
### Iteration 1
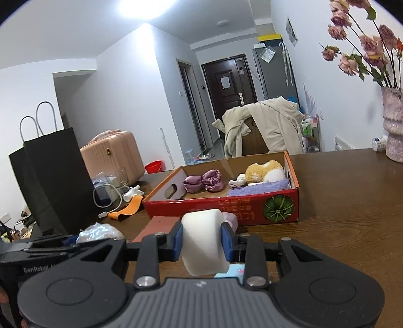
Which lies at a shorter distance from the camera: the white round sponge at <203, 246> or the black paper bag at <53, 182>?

white round sponge


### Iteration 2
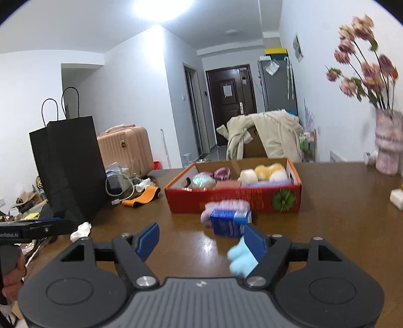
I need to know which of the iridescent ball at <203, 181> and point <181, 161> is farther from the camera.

point <181, 161>

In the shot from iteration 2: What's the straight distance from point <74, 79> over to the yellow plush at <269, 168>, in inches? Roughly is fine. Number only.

183

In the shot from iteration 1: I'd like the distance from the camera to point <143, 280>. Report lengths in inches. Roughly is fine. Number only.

2

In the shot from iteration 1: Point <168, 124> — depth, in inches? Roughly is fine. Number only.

112

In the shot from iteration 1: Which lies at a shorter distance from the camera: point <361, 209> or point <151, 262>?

point <151, 262>

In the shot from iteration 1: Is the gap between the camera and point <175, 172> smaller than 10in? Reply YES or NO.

NO

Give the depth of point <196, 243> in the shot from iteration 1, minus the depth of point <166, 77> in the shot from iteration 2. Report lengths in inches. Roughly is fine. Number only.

-98

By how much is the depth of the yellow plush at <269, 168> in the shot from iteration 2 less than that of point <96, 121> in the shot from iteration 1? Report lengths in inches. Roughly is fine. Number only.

107

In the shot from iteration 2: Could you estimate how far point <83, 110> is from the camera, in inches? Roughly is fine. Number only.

130

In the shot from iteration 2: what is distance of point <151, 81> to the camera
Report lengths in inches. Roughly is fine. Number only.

106

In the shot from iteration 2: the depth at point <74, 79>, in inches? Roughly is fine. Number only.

121

